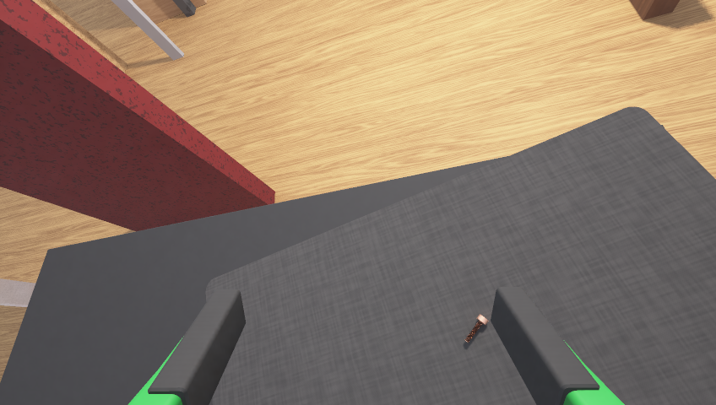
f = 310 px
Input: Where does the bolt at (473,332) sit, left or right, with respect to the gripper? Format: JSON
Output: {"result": "right"}
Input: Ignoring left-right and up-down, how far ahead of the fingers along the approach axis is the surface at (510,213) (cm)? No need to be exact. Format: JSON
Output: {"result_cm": 22}
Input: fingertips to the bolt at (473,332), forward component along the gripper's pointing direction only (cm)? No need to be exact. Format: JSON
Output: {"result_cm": 14}
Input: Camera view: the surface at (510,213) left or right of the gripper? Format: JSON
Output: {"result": "right"}
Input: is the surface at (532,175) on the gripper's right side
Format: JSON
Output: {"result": true}
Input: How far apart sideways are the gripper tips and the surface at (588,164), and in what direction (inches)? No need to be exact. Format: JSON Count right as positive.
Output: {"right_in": 9}
